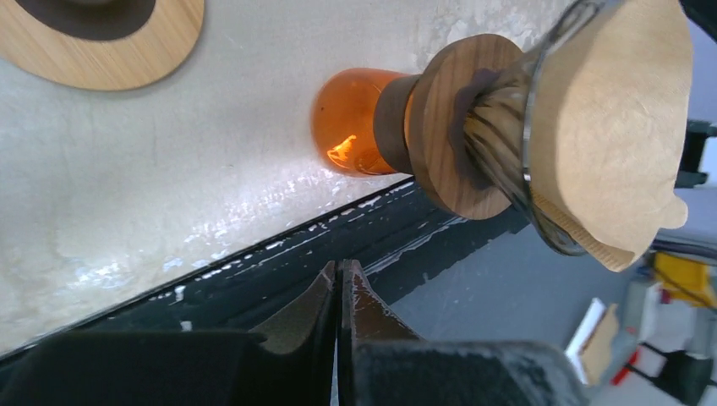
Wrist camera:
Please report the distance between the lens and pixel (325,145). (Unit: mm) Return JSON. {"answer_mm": 287}
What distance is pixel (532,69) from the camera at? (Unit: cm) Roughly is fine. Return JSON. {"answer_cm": 13}
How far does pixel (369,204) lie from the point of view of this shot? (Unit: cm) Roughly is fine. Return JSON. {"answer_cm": 33}
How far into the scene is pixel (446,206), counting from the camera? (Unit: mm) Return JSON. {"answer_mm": 193}
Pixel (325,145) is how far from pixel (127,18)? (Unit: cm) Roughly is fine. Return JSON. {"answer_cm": 15}
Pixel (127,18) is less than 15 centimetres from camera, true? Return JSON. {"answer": false}
